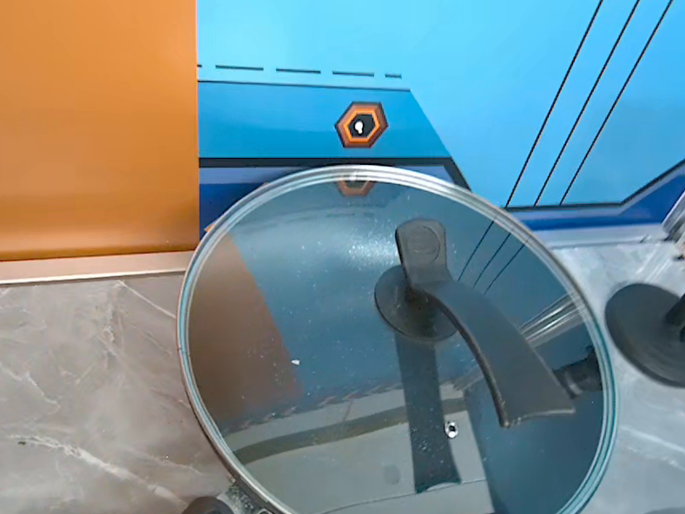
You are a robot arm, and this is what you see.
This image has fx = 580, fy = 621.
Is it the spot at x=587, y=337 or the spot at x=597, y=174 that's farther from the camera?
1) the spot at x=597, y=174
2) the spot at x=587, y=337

1

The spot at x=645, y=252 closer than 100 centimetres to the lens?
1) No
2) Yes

2

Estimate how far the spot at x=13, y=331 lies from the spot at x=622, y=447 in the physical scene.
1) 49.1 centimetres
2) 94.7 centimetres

1

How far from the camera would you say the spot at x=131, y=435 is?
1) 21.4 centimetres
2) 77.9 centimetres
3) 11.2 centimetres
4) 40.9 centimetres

4

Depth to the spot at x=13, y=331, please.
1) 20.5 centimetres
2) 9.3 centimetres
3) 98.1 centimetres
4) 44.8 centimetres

4

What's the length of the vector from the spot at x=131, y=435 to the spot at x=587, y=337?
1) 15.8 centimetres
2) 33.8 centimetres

2

